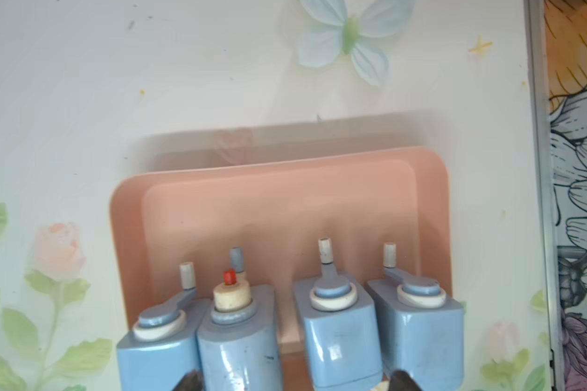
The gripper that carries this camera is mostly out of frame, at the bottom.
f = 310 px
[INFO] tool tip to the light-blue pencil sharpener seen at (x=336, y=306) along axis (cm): 10.8
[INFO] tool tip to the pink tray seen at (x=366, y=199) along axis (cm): 20.3
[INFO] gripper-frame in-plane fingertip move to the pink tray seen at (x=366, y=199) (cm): right 6.5, down 4.1
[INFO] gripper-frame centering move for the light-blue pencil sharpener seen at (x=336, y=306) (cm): right 2.8, down 7.4
